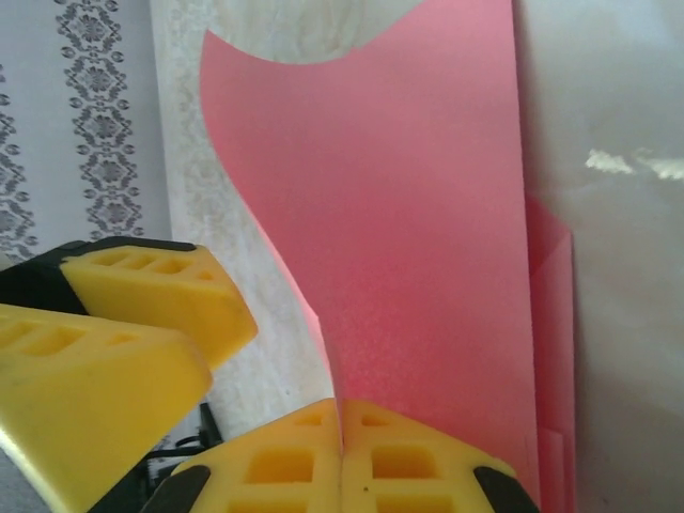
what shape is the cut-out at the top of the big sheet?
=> it's a smooth curve that dips inward.
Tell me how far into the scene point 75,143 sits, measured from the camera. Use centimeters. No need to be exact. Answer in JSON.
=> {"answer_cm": 52}
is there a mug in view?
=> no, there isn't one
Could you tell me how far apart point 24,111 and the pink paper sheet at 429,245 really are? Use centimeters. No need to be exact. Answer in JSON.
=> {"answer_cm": 57}
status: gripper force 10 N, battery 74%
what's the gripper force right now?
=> the gripper force is 10 N.
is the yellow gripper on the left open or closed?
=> open, with a gap between its fingers
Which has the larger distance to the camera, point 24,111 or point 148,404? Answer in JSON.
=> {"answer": "point 24,111"}
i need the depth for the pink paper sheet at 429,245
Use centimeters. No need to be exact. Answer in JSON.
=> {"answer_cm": 10}
